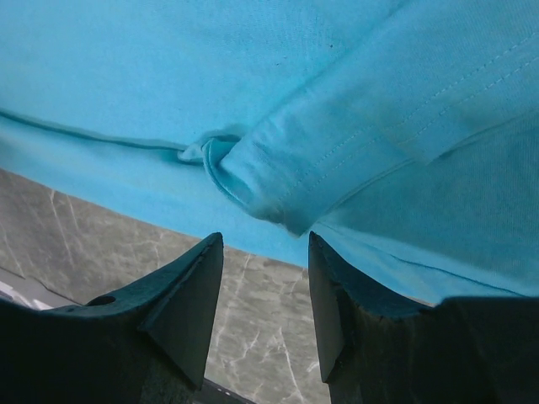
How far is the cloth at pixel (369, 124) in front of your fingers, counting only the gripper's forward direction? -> about 24mm
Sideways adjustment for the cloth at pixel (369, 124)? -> 41mm right
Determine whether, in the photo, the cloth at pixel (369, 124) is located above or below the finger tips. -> above
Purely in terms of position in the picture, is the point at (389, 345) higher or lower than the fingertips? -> lower
